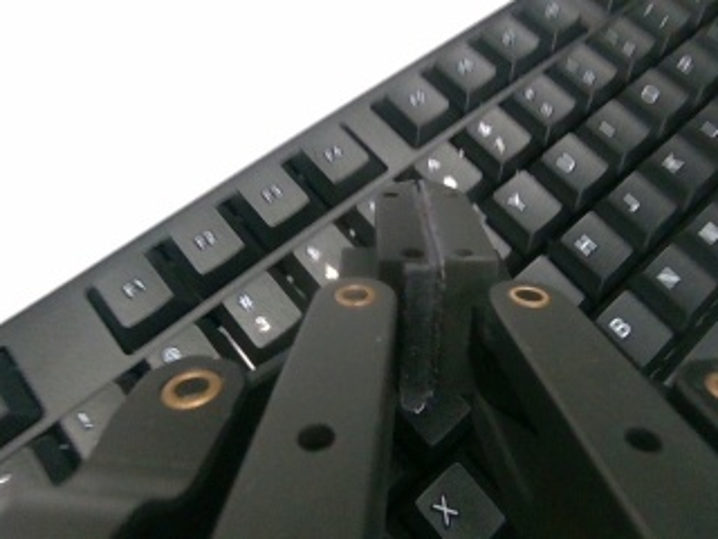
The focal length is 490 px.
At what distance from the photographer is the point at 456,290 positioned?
0.083m

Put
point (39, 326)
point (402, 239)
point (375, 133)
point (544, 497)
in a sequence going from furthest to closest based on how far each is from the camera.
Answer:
point (375, 133) → point (39, 326) → point (402, 239) → point (544, 497)

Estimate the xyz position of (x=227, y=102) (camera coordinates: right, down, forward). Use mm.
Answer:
(-41, -53, 155)

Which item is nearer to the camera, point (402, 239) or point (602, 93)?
point (402, 239)

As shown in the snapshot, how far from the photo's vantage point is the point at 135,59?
162 millimetres

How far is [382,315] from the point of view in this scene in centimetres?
7.4

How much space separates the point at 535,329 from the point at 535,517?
1.03 inches

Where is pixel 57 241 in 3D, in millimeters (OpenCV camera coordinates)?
(-81, -8, 133)

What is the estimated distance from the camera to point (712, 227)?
4.72 inches

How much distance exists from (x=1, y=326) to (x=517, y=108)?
5.48 inches

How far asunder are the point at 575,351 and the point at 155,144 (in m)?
0.132

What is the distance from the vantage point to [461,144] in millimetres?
132

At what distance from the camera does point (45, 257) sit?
13.1 centimetres

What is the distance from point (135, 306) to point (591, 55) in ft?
0.472

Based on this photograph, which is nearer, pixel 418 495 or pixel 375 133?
pixel 418 495

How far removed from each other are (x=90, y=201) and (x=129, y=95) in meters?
0.039

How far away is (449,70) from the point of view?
137mm

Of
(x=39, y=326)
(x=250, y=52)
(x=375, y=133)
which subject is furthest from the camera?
(x=250, y=52)

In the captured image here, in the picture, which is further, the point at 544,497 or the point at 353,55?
the point at 353,55

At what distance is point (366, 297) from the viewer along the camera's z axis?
0.260 ft

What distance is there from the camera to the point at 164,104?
15.4 centimetres

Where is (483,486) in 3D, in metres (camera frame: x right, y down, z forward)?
(0.025, 0.044, 0.097)

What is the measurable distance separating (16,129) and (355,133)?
4.06 inches
